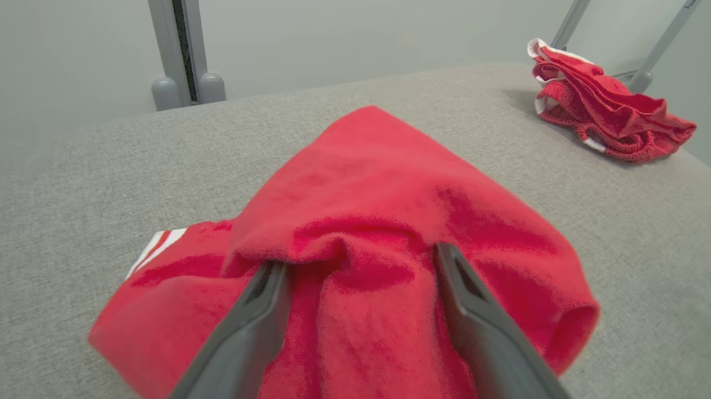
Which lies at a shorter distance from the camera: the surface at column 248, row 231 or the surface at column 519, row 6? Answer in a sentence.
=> The closer one is the surface at column 248, row 231.
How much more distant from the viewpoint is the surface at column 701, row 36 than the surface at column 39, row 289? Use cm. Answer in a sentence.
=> The surface at column 701, row 36 is farther by 68.3 centimetres.
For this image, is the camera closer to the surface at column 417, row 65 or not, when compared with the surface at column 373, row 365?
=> no
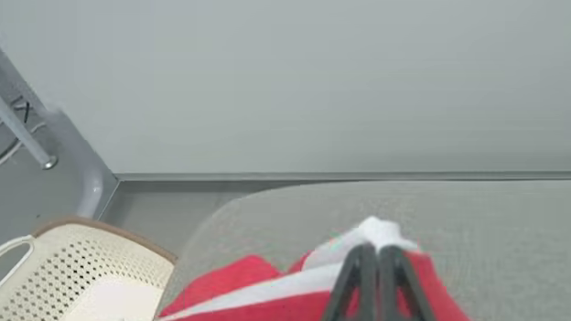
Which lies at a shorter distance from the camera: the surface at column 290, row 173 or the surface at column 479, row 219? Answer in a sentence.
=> The closer one is the surface at column 479, row 219.
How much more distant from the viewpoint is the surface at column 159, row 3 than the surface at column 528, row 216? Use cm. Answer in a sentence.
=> The surface at column 159, row 3 is farther by 28.7 centimetres.
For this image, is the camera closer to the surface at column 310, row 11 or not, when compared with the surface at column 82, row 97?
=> yes
